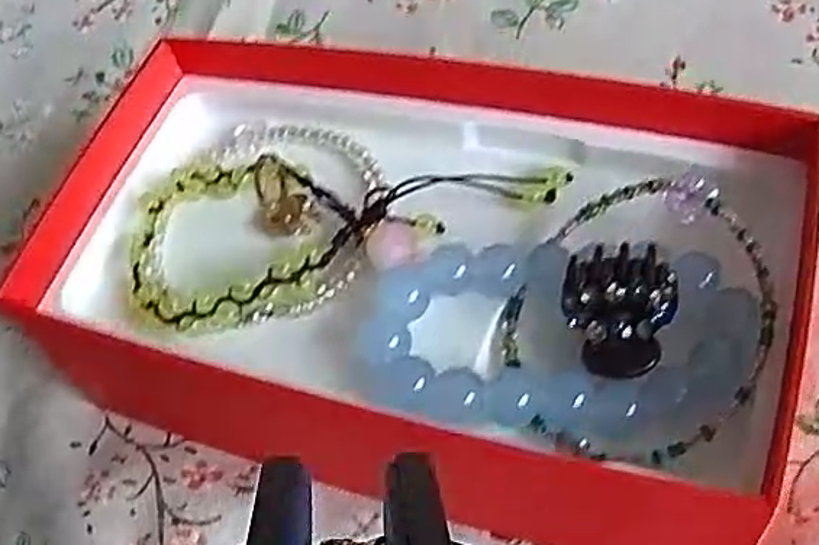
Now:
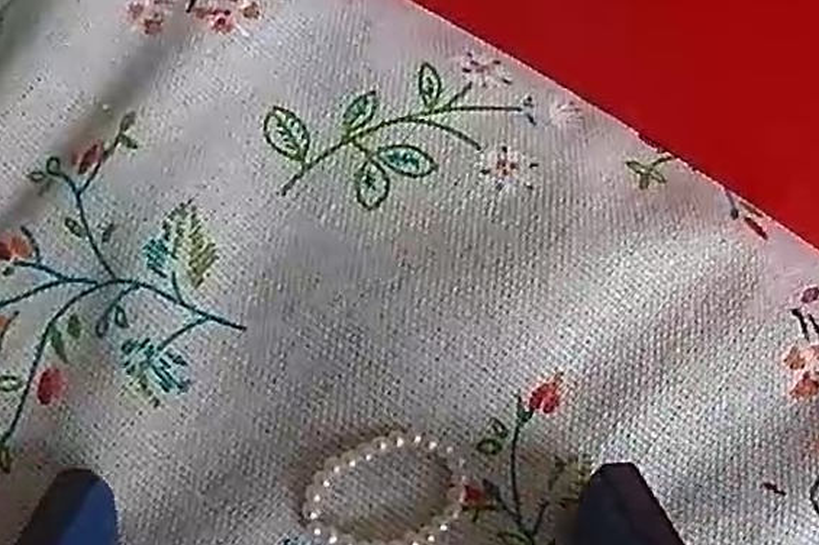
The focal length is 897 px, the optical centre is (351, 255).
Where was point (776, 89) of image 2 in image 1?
[552, 518]
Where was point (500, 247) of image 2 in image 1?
out of view
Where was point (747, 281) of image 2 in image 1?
out of view
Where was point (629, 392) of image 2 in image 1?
out of view
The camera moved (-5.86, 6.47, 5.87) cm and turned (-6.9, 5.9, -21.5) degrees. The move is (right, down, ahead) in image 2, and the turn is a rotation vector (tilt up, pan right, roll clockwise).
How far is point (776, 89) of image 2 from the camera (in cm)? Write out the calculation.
Same point in image 1: (552, 518)
Lens distortion: too large to triangulate
Depth by eye ≈ 12.1 cm
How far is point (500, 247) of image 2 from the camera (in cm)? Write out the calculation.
Same point in image 1: out of view, so can't triangulate
Depth by eye ≈ 13.5 cm
